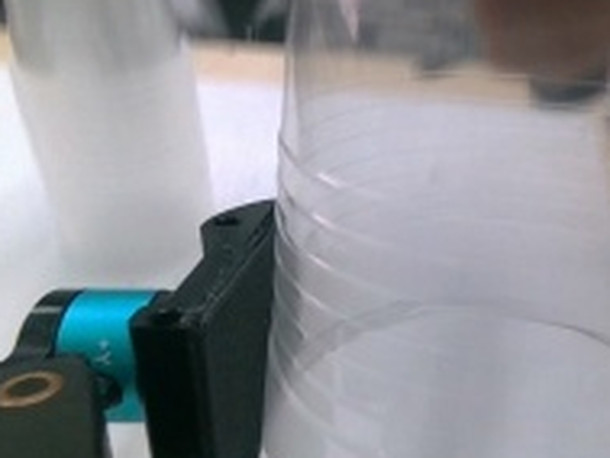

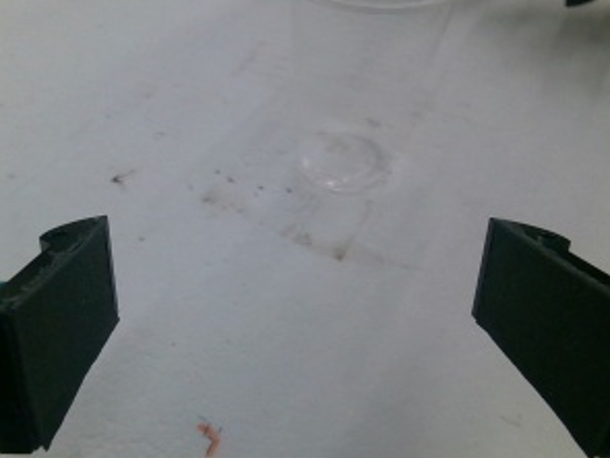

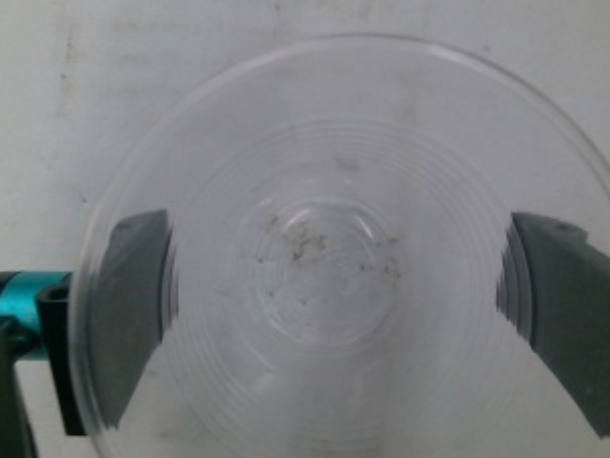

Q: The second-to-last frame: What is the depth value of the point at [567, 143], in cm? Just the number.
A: 26.7
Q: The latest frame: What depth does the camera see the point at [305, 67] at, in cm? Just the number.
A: 14.9
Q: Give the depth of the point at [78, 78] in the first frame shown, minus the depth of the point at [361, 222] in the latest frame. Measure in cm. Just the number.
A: 13.8
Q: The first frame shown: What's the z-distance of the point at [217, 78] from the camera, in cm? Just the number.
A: 53.2
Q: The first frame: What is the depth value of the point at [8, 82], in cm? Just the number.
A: 52.5
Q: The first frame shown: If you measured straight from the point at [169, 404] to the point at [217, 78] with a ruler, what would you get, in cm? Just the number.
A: 47.4
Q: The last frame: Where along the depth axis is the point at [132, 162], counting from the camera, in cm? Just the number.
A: 14.7
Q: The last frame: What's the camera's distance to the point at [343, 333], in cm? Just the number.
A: 14.5
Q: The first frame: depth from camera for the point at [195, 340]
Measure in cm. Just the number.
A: 7.5
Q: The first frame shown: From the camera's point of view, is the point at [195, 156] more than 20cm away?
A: yes
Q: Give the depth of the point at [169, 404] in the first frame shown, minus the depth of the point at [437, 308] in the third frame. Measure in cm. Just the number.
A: -6.7
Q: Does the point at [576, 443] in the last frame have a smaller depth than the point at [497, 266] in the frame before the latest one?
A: no
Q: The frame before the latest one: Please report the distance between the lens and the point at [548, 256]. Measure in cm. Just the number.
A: 8.8
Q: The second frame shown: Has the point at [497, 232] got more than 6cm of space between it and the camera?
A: yes
